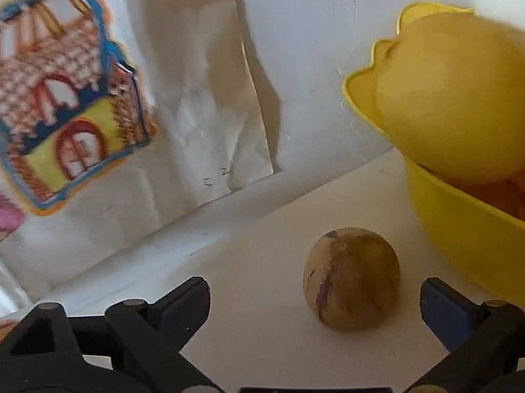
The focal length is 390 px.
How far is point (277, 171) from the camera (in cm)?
24.0
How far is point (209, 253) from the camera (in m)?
0.24
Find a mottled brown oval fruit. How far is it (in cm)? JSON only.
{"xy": [352, 269], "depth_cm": 17.2}
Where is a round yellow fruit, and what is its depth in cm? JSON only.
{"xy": [462, 105], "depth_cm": 10.1}
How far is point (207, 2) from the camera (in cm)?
16.3
